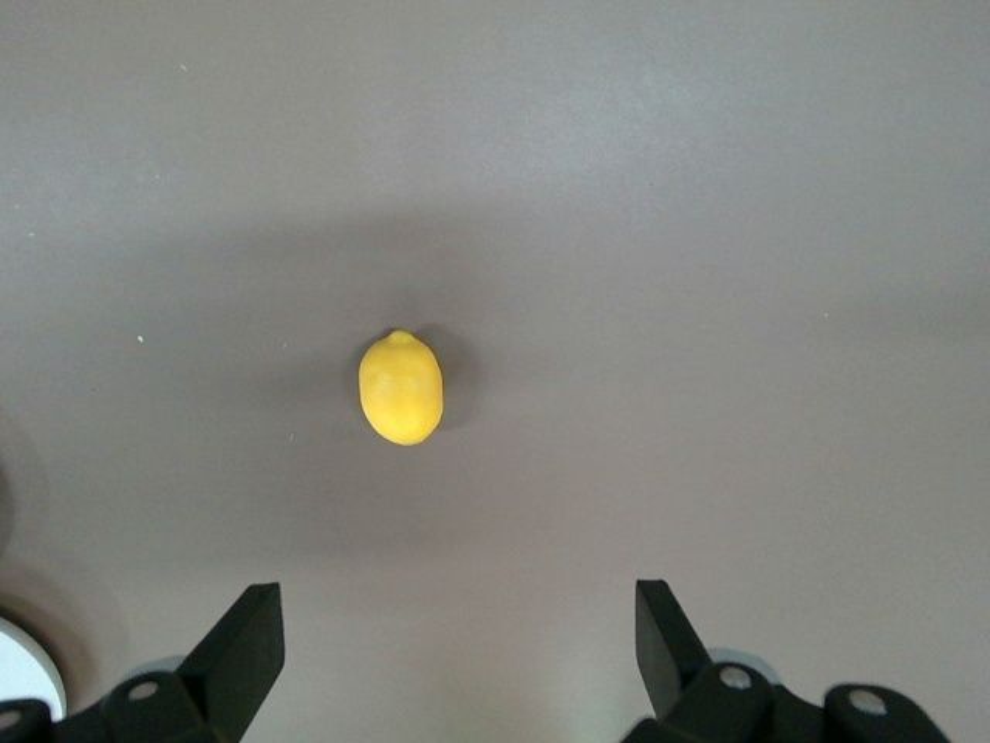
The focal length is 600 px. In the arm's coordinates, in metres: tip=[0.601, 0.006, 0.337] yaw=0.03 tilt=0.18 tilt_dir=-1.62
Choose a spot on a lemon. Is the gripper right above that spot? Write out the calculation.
Lemon: at (399, 380)
Spot straight below the gripper: (486, 323)
Gap right in the image ≈ -0.064 m
Gap up in the image ≈ -0.030 m
Image right, in the arm's axes = (cos(yaw), sin(yaw)) = (cos(0.03), sin(0.03)) = (1.000, 0.030)
Image up, in the arm's axes = (-sin(yaw), cos(yaw)) = (-0.030, 1.000)
Move = gap right × image right + gap up × image up = -0.064 × (1.000, 0.030) + (-0.030) × (-0.030, 1.000) = (-0.063, -0.032) m
New position = tip + move = (0.601, 0.006) + (-0.063, -0.032) = (0.538, -0.026) m
Length of the move = √((-0.063)² + (-0.032)²) = 0.071 m
Lined up (within 0.02 m)? 0.071 ≥ 0.02, so no
